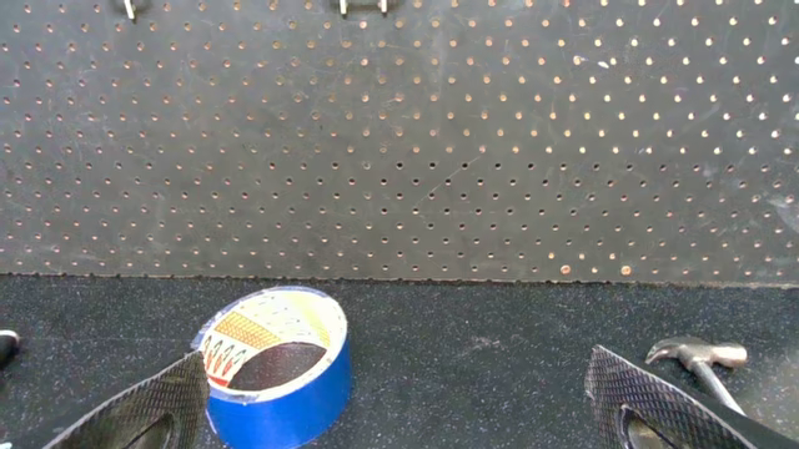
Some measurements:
To point right at the tape roll near (276, 366), I need to shift 8.7 cm left and 14.6 cm down.
Along the tool axis, the tape roll near (276, 366) sits beyond the tool tip by 13.0 cm.
